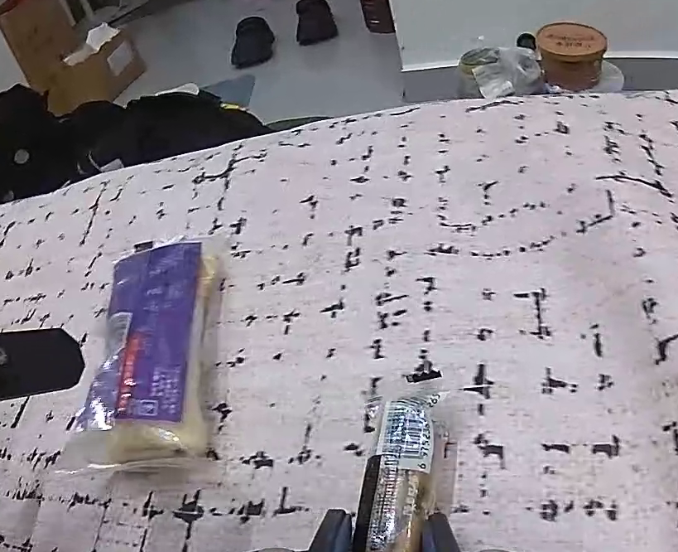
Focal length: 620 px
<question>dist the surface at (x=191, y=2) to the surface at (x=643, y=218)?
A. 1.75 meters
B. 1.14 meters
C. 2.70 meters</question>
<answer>C. 2.70 meters</answer>
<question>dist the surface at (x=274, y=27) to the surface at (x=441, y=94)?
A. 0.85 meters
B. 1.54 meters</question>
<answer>A. 0.85 meters</answer>
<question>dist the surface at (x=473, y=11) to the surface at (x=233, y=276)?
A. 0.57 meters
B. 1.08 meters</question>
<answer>B. 1.08 meters</answer>
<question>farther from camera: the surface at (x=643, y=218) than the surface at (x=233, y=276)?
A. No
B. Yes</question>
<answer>A. No</answer>
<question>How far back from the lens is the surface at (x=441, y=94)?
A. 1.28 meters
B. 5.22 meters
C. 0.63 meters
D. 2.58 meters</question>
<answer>A. 1.28 meters</answer>
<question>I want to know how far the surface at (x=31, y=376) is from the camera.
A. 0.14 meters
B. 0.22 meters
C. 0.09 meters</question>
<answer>A. 0.14 meters</answer>
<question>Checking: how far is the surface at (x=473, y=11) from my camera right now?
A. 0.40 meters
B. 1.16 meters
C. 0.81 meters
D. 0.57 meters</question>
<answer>B. 1.16 meters</answer>
